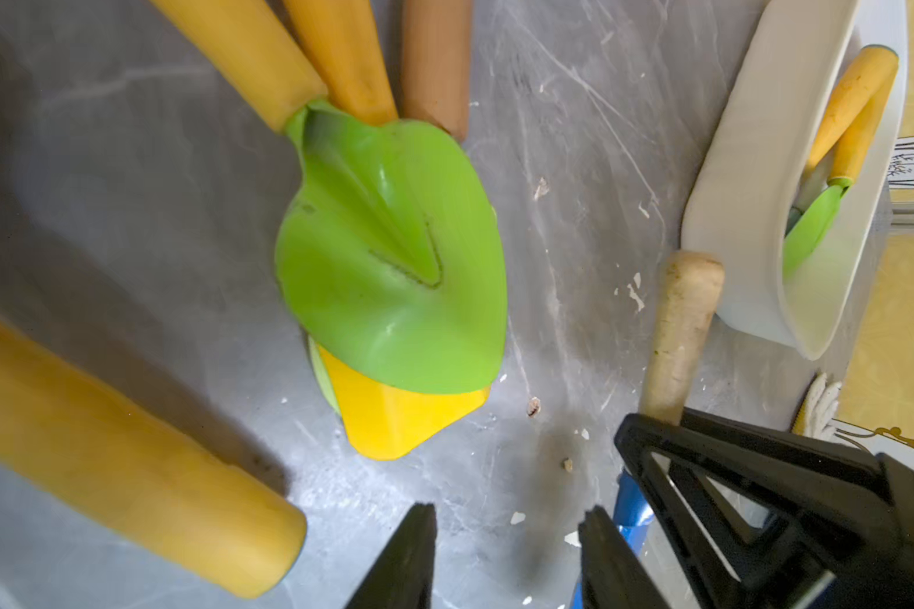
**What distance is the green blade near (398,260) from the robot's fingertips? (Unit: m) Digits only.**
0.072

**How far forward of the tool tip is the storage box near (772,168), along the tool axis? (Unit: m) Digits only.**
0.160

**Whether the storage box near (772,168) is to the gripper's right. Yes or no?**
yes

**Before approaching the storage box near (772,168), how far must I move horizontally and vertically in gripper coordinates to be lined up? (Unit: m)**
right 0.150; up 0.055

